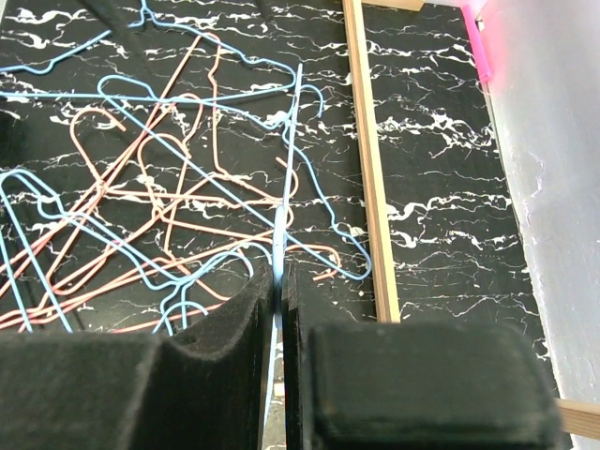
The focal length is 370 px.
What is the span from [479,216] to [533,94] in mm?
204

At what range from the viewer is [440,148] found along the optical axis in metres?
0.553

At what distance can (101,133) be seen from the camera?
1.493ft

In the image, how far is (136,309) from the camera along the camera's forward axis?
40.1 centimetres

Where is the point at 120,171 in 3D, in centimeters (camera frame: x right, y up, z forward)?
(-21.9, 7.0, 44.5)

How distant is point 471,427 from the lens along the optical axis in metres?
0.029

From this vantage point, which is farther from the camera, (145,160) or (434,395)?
(145,160)

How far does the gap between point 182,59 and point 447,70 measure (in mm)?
421

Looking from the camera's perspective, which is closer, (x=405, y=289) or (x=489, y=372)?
(x=489, y=372)

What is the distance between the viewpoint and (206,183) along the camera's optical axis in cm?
46.2

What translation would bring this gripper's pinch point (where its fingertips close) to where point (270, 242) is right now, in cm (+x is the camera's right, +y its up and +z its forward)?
(-2.9, 0.0, 29.9)

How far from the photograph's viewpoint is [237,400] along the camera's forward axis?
0.211 ft

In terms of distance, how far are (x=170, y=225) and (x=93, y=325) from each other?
13.4 cm

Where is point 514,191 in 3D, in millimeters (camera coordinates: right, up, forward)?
(324, 56, 555)

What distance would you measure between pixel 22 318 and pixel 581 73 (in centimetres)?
72.3

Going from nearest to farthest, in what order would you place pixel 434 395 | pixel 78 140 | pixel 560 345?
pixel 434 395
pixel 78 140
pixel 560 345

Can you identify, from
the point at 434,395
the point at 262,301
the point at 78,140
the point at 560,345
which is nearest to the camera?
the point at 434,395

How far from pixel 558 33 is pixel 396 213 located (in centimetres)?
34.4

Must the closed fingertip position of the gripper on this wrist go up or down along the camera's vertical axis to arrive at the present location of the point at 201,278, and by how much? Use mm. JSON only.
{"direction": "down", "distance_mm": 41}

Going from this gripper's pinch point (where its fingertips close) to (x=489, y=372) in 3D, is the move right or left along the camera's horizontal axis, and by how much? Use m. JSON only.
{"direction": "right", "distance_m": 0.025}

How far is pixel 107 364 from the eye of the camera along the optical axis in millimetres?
31

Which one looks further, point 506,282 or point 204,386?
point 506,282

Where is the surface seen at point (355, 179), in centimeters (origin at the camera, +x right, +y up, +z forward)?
(7.6, 6.7, 50.7)

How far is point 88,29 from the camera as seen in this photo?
496mm

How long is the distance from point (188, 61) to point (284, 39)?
0.149 metres

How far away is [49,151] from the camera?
0.435m

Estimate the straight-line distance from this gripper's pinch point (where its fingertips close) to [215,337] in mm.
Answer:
76
